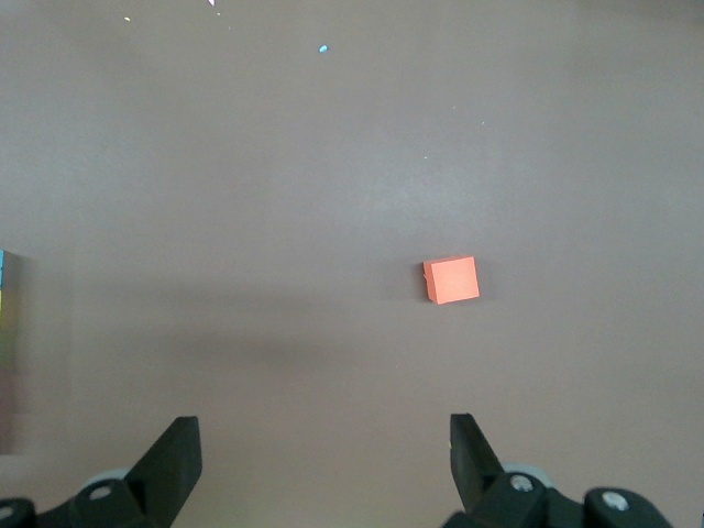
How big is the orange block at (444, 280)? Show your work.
Real size: about 7.0 cm
Endpoints: (427, 283), (475, 275)
Size in the image = sqrt((475 - 427)^2 + (283 - 275)^2) = 49 px
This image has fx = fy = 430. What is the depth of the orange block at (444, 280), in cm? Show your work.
Depth = focal length * real size / size in the image = 430 * 7.0 / 49 = 61.4 cm
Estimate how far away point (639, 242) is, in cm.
66.8
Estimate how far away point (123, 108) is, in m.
0.630
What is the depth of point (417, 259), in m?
0.662
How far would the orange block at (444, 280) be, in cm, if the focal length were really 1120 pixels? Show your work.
Depth = focal length * real size / size in the image = 1120 * 7.0 / 49 = 160.0 cm
